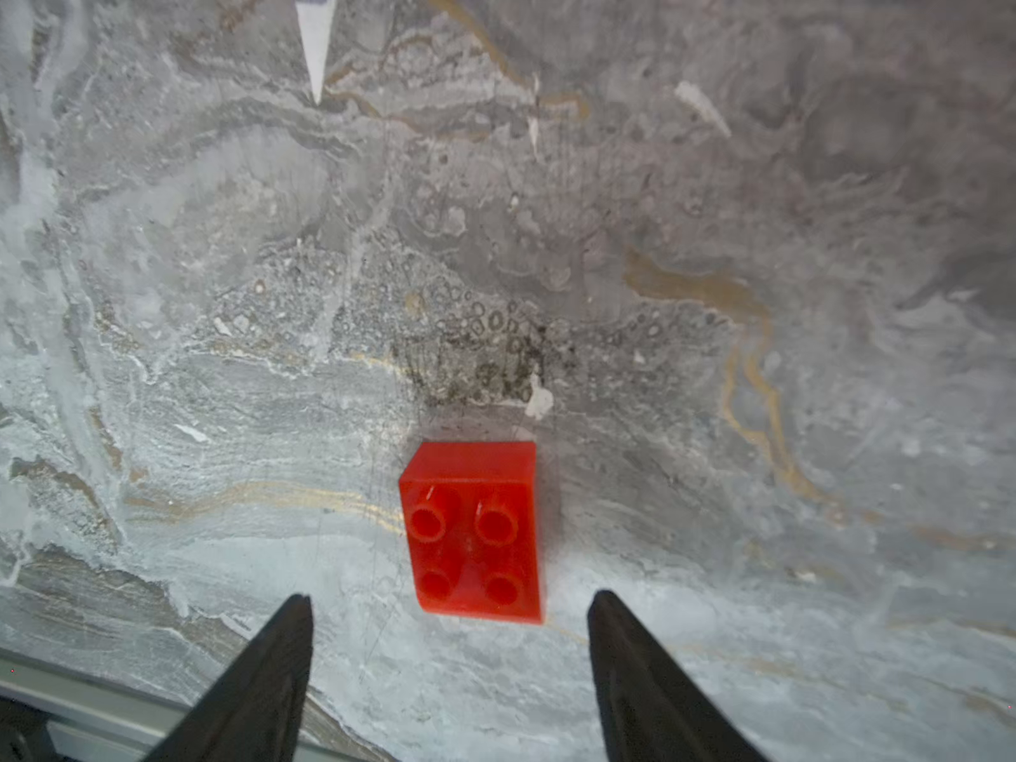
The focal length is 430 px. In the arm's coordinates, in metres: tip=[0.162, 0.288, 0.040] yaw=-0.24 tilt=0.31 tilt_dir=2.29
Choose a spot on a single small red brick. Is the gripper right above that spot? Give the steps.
Single small red brick: at (472, 535)
Going straight down, the gripper lands at: (471, 577)
Error right in the picture: about 0.000 m
Error up in the picture: about 0.011 m
Picture right, in the arm's axes = (cos(yaw), sin(yaw)) = (cos(-0.24), sin(-0.24)) = (0.971, -0.238)
Picture up, in the arm's axes = (-sin(yaw), cos(yaw)) = (0.238, 0.971)
Move = error right * picture right + error up * picture up = 0.000 * (0.971, -0.238) + 0.011 * (0.238, 0.971) = (0.003, 0.011) m
New position = tip + move = (0.162, 0.288) + (0.003, 0.011) = (0.165, 0.299) m
Distance to move = sqrt(0.003^2 + 0.011^2) = 0.011 m
Lined up (within 0.02 m)? 0.011 < 0.02, so yes
